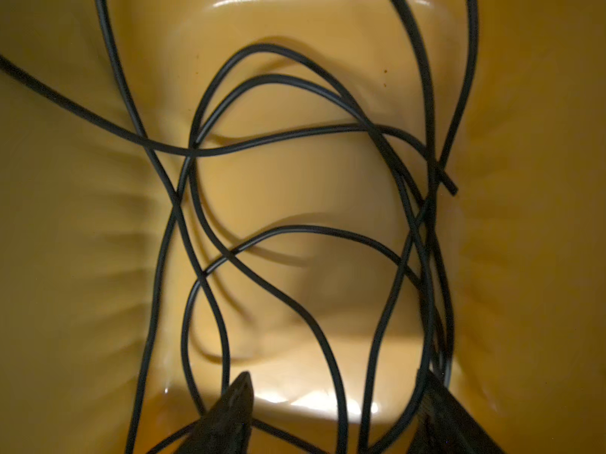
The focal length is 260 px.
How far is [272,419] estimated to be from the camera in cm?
12.3

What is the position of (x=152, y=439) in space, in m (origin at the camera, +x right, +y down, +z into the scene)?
(-0.067, 0.089, 0.119)

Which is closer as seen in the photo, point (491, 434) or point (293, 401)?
point (491, 434)

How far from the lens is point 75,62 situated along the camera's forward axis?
0.091m

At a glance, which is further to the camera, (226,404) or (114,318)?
(114,318)

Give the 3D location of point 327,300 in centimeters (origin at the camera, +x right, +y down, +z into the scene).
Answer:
(1.2, 3.2, 11.7)

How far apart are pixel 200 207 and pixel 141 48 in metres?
0.061

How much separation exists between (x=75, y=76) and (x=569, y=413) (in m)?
0.171

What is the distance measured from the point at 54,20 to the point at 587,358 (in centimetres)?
16.9

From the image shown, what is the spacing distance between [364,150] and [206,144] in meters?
0.073

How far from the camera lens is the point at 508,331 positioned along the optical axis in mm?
81

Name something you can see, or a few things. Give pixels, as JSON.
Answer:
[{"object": "cables", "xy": [191, 150]}]

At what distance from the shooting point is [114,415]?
4.25 inches

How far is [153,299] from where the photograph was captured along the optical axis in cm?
12.5

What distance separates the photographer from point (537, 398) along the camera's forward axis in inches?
2.68

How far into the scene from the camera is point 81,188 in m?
0.094

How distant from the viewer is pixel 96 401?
0.101 meters
